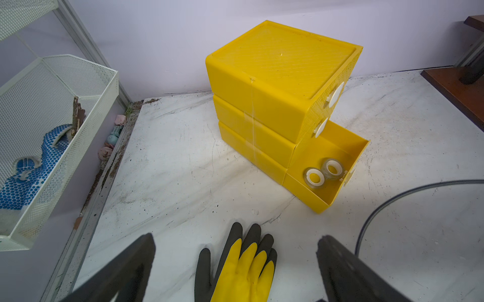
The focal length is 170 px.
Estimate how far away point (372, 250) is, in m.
0.314
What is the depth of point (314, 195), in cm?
32.1
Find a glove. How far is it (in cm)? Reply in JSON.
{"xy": [239, 284], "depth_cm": 28.0}
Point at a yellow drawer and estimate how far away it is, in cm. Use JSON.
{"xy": [279, 70], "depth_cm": 26.9}
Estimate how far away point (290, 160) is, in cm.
30.6
